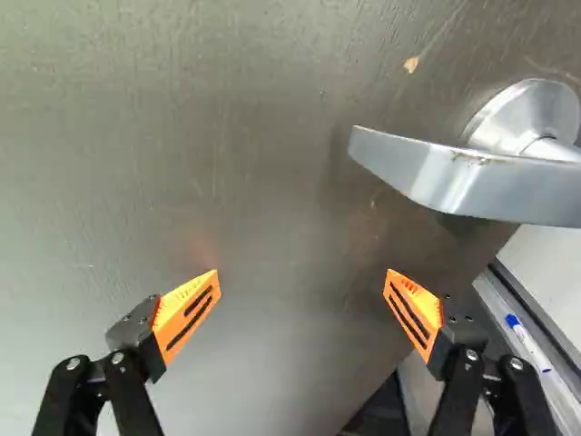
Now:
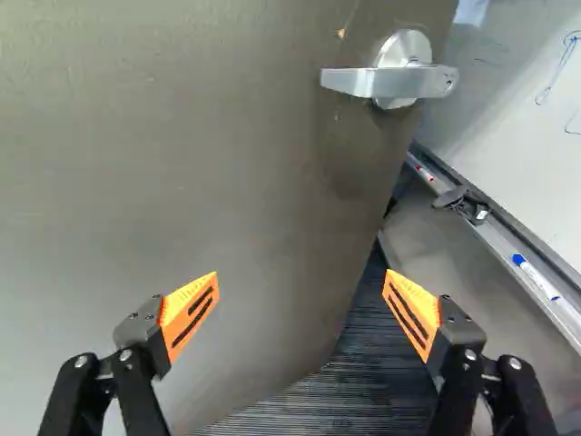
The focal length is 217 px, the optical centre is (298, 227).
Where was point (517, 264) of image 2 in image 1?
[510, 326]
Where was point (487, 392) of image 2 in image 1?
on the gripper
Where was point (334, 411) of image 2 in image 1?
out of view
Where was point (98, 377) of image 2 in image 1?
on the gripper
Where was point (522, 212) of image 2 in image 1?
[521, 270]
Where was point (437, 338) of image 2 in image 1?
on the gripper
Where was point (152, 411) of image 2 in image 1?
on the gripper
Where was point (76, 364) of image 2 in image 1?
on the gripper
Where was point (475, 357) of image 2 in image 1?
on the gripper
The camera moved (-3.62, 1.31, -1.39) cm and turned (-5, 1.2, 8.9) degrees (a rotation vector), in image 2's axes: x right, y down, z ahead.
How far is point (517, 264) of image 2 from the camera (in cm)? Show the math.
Match in image 1: (510, 326)
Lens distortion: too large to triangulate
Depth by eye ≈ 48.4 cm
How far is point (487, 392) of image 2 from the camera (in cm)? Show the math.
Match in image 1: it moves with the camera, so can't triangulate
Depth by eye ≈ 10.4 cm
